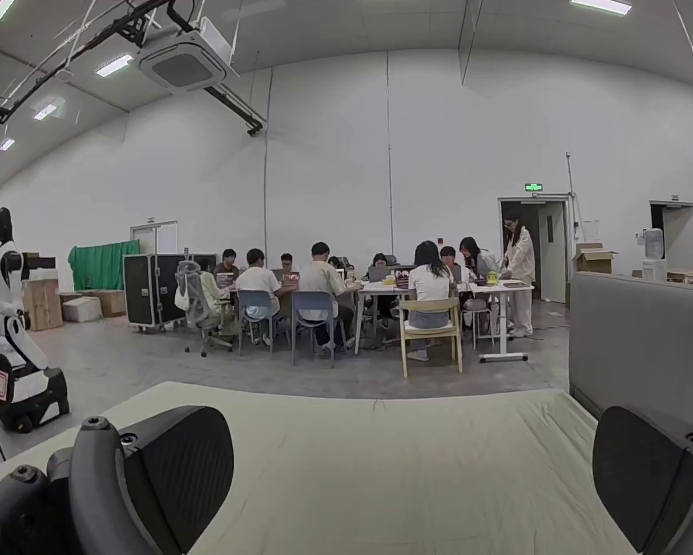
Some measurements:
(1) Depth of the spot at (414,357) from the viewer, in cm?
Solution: Roughly 331.6 cm.
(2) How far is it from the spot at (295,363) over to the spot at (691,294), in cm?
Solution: My estimate is 341.5 cm.
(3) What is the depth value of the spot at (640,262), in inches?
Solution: It's roughly 193.2 in from the lens.
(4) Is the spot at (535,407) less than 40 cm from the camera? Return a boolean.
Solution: False
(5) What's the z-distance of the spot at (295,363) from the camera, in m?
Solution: Around 3.455 m.
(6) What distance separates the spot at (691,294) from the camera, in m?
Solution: Approximately 0.413 m.
